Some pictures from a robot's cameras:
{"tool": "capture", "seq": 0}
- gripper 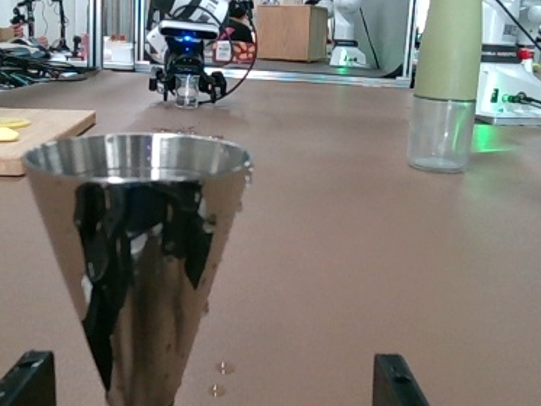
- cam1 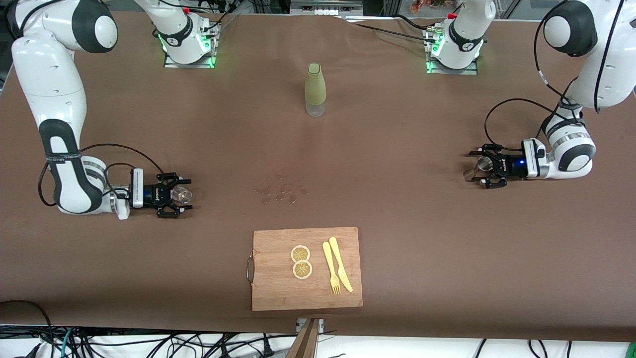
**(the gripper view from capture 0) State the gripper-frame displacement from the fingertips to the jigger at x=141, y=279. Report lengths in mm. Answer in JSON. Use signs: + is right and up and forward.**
{"right_mm": -10, "up_mm": 44, "forward_mm": -56}

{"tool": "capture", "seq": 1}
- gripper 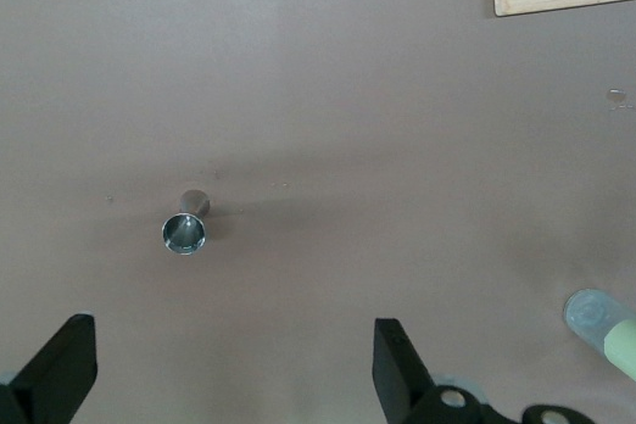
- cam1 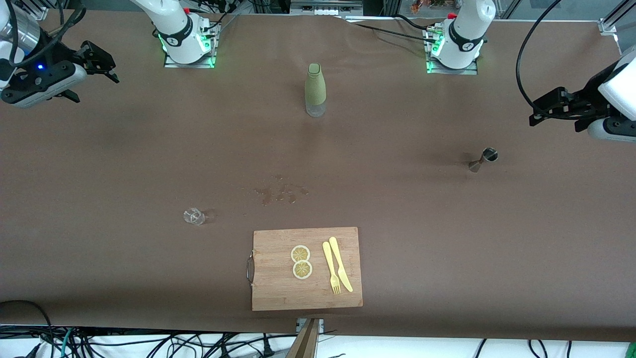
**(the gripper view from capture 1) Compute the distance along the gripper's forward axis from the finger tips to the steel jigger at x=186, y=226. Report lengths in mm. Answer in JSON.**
{"value_mm": 387}

